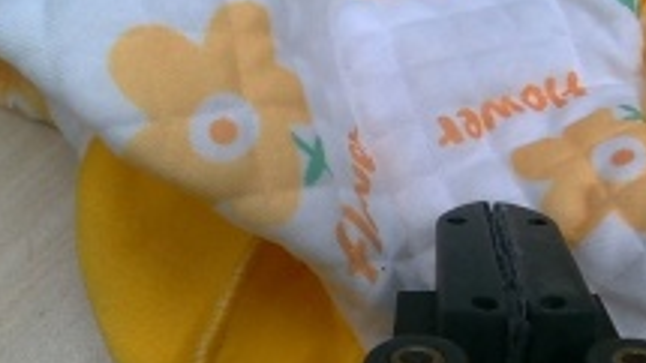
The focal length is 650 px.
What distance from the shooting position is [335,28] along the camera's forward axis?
11.2 centimetres

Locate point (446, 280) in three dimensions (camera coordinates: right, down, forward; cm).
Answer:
(1.5, 1.2, 7.9)

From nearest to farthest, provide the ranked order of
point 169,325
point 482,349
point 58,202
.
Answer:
point 482,349
point 169,325
point 58,202

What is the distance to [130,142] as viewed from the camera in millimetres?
82

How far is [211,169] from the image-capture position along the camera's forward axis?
8.2cm

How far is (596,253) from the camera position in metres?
0.088

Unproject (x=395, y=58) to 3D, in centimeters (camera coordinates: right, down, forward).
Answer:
(1.2, -2.0, 11.0)

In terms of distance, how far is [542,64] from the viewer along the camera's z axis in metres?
0.104

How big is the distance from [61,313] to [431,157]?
0.231 feet

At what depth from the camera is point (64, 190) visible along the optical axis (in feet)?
0.437

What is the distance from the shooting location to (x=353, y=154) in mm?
98

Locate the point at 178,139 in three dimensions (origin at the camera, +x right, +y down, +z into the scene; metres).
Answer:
(-0.017, -0.005, 0.082)

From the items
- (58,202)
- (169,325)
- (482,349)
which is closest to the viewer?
(482,349)

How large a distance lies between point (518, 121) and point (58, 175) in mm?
88

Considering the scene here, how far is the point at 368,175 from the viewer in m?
0.099

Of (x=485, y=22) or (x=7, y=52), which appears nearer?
(x=7, y=52)

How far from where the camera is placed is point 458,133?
101 millimetres

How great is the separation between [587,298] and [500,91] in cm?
4.1

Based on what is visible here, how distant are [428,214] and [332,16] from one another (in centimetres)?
3.9

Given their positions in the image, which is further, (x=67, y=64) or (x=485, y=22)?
(x=485, y=22)

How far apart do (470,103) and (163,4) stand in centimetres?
4.6

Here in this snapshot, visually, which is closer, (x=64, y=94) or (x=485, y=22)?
(x=64, y=94)
